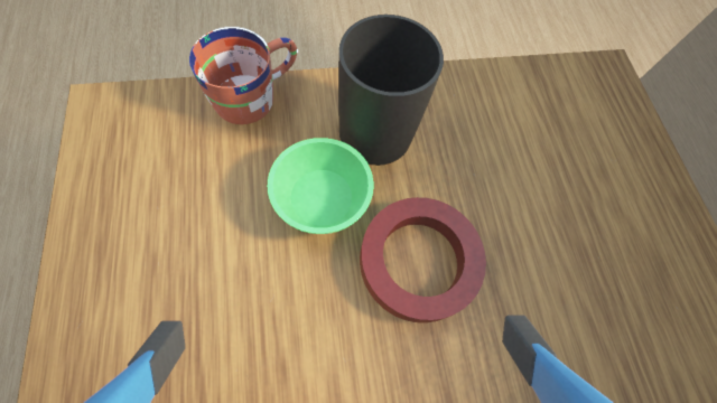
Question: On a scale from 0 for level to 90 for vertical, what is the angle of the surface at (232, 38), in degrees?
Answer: 89

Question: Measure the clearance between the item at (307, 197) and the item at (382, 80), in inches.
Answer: 0.3

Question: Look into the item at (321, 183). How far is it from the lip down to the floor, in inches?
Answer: 1.3

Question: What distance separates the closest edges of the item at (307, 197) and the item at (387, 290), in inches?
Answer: 0.5

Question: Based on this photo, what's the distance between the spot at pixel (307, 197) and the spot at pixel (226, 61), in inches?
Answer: 7.1

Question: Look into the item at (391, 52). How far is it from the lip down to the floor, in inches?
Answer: 4.5

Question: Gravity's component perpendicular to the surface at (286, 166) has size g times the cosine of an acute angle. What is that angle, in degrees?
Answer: 70

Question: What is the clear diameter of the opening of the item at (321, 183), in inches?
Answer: 3.5

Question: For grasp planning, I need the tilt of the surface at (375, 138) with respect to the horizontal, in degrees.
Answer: 88

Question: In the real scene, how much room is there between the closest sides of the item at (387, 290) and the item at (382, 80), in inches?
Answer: 2.0

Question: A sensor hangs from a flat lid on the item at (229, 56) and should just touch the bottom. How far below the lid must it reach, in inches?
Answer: 2.5

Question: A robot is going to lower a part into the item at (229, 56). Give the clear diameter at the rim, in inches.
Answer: 2.9

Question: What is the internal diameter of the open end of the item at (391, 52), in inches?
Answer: 3.2

